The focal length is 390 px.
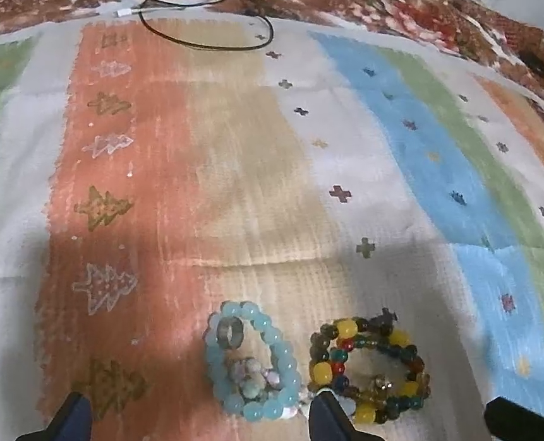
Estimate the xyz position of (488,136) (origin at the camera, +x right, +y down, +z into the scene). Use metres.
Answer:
(0.318, -0.136, 0.498)

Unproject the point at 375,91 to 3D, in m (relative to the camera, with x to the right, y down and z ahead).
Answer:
(0.135, -0.167, 0.468)

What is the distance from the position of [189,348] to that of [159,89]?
26.8 cm

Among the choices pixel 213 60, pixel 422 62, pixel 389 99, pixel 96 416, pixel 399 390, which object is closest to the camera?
pixel 96 416

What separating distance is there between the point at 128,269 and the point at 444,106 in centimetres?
48.2

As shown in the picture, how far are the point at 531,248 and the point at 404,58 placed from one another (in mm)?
367

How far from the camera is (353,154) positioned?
14.43 inches

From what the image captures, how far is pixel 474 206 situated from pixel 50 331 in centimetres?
39.3

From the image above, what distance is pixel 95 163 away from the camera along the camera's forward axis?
11.28 inches

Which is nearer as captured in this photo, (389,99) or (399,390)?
(399,390)

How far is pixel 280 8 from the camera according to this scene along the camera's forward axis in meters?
0.594

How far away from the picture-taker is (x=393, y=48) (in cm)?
60.1

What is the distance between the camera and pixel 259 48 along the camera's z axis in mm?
467

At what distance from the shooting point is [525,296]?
1.031 feet

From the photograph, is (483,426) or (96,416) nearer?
(96,416)

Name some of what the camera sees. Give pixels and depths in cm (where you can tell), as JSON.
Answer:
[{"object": "light blue bead bracelet", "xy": [278, 337]}, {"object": "metal ring", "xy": [231, 331]}, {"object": "striped cloth", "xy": [130, 202], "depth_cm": 27.0}, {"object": "multicoloured bead bracelet", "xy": [345, 331]}]

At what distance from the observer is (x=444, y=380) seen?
0.782 ft

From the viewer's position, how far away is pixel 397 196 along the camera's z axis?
34.3 cm
